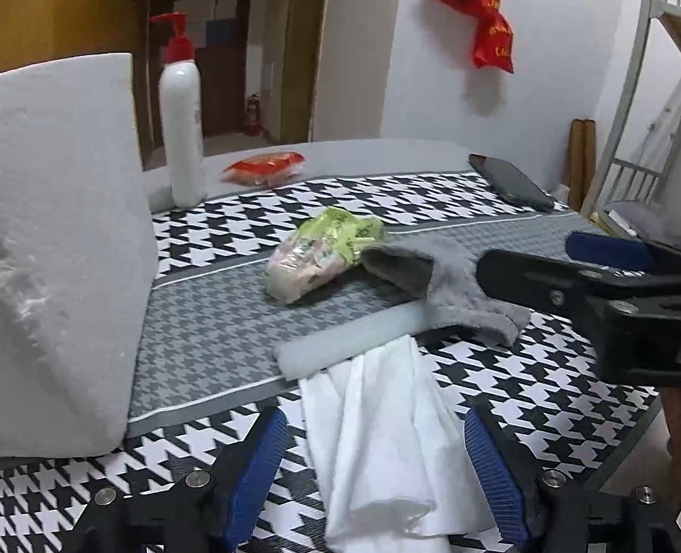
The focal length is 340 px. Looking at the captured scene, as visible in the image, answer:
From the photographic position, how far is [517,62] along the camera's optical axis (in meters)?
1.269

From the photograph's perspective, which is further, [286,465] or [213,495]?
[286,465]

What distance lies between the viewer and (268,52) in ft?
8.997

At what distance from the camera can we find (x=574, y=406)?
0.151m

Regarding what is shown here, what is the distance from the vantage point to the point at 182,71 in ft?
0.800

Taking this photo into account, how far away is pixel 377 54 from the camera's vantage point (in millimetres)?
1198

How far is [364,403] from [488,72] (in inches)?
65.10

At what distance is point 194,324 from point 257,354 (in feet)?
0.157

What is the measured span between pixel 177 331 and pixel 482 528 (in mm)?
191

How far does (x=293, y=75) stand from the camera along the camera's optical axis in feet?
7.744

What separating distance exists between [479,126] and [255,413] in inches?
66.34

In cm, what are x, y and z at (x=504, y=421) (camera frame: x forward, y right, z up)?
(14.7, 8.3, -7.2)

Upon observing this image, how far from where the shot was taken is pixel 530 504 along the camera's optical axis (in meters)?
0.056

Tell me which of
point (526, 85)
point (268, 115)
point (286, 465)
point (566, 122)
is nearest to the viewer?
point (286, 465)

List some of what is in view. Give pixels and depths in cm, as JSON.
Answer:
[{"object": "white foam strip", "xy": [350, 335], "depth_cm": 17.9}, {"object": "white cloth", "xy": [389, 457], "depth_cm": 11.7}, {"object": "houndstooth tablecloth", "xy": [539, 391], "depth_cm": 16.2}]

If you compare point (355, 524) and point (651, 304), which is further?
point (355, 524)

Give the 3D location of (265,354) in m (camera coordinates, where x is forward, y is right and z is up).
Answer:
(0.178, -0.041, -0.041)

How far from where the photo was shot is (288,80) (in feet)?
7.812
